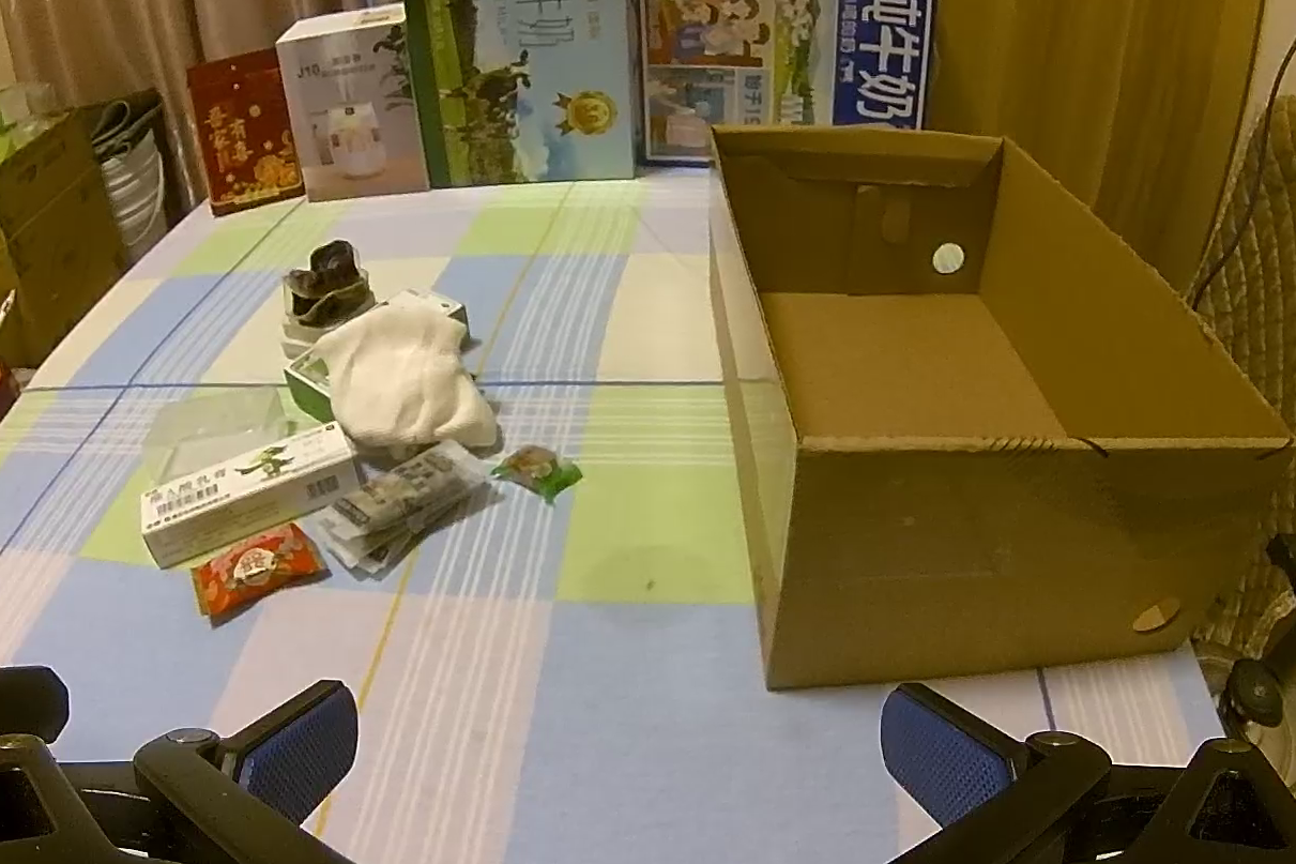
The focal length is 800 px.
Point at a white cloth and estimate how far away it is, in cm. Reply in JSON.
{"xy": [405, 391], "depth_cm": 42.0}
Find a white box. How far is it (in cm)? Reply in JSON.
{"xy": [298, 473], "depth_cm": 40.1}
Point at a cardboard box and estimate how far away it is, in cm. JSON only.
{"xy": [999, 454], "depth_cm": 23.3}
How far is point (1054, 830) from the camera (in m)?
0.068
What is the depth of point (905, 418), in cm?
44.8
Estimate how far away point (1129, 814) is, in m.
0.073
